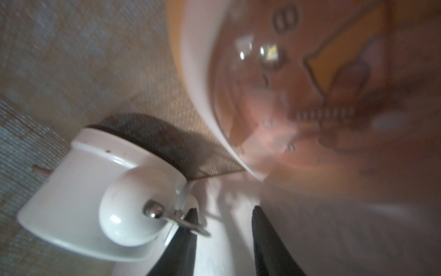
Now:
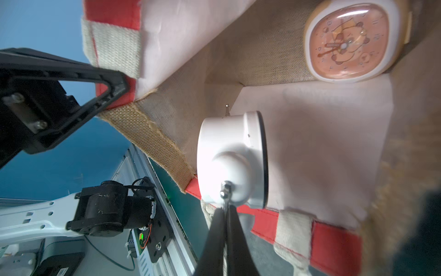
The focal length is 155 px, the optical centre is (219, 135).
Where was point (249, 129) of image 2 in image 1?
moved
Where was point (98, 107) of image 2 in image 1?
moved
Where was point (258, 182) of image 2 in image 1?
moved
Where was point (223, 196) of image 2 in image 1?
moved
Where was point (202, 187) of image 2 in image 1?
out of view
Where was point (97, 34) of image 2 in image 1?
moved
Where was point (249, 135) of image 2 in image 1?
moved
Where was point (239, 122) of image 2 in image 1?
moved
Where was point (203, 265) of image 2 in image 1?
on the gripper
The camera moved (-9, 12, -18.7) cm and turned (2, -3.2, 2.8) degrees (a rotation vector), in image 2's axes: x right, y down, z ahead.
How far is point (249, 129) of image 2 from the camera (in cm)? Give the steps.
Match in image 1: it moved, so can't triangulate
Estimated depth ≈ 11.2 cm
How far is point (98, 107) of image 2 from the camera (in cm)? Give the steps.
Match in image 1: it moved, so can't triangulate
Estimated depth ≈ 13.1 cm
